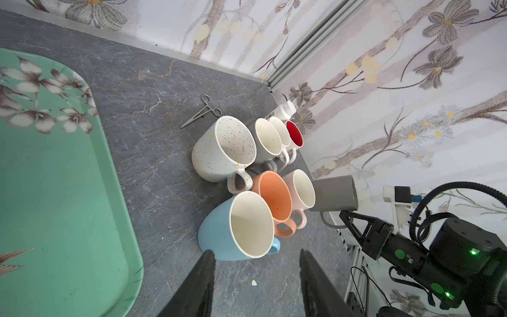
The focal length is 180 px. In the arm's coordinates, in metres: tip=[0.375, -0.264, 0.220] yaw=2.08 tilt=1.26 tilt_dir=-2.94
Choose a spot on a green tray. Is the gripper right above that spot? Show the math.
Green tray: at (71, 261)
Going straight down, the gripper lands at: (144, 285)
Offset right in the picture ≈ -0.070 m
Offset up in the picture ≈ 0.018 m
Picture right, in the arm's axes = (cos(yaw), sin(yaw)) = (cos(2.08), sin(2.08)) = (-0.487, 0.873)
Picture up, in the arm's axes = (-sin(yaw), cos(yaw)) = (-0.873, -0.487)
Move = offset right * picture right + offset up * picture up = -0.070 * (-0.487, 0.873) + 0.018 * (-0.873, -0.487) = (0.018, -0.070) m
Goal = tip + move = (0.375, -0.264) + (0.018, -0.070) = (0.393, -0.334) m
Distance to move = sqrt(0.018^2 + (-0.070)^2) = 0.072 m
Lined up (within 0.02 m)? 0.072 >= 0.02, so no
